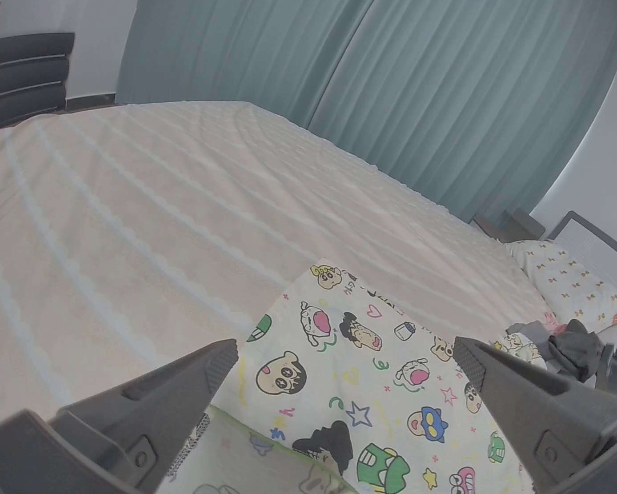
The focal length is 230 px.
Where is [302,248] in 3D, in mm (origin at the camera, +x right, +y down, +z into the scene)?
(-10, 3, 357)

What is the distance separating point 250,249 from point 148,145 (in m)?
0.333

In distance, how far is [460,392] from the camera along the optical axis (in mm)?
234

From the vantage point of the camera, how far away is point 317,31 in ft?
3.156

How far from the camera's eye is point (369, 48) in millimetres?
963

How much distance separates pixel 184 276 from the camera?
240 millimetres

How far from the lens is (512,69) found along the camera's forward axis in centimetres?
78.2

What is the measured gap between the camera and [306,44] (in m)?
1.014

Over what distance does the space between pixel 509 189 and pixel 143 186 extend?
1.874 meters

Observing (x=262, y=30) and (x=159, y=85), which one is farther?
(x=159, y=85)

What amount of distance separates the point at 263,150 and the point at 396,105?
3.142 feet

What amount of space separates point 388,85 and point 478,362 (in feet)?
4.661

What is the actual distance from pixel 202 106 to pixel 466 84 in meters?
1.372

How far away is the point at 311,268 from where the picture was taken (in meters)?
0.324

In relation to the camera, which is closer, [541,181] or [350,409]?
[350,409]

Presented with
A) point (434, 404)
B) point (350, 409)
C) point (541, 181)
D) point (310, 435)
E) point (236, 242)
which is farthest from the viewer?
point (541, 181)

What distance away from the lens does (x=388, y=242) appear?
1.617 feet

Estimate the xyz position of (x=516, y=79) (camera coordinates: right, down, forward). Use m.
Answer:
(1.214, -0.994, 0.807)

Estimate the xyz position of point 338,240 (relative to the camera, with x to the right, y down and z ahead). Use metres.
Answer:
(0.055, -0.012, 0.417)

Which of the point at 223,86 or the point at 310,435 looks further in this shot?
the point at 223,86

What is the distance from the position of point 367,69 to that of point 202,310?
4.544 ft

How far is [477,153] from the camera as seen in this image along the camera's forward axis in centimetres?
112.7

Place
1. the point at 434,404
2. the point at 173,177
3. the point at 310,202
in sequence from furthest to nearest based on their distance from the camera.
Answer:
the point at 310,202
the point at 173,177
the point at 434,404
